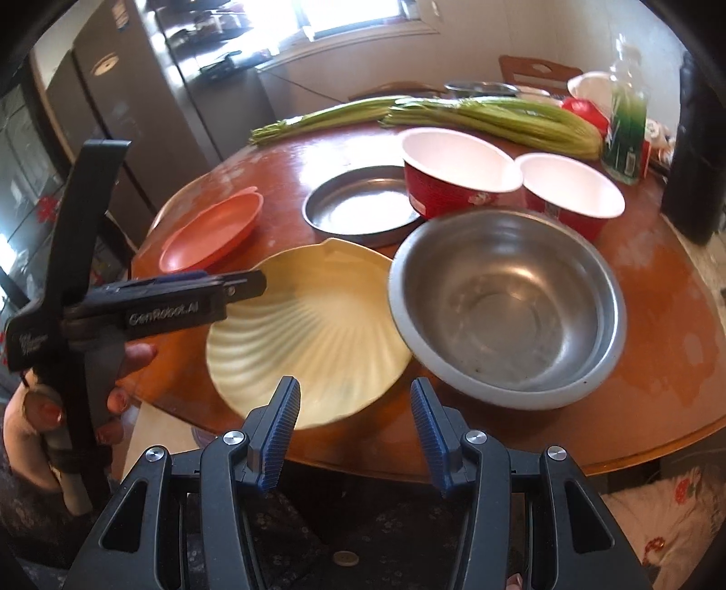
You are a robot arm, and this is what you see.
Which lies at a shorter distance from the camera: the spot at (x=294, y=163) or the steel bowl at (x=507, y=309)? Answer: The steel bowl at (x=507, y=309).
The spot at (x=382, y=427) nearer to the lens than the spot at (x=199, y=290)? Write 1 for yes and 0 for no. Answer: 0
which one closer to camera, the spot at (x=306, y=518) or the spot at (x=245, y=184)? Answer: The spot at (x=306, y=518).
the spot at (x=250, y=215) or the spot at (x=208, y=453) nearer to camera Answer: The spot at (x=208, y=453).
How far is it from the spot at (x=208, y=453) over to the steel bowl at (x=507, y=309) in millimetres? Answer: 185 millimeters.
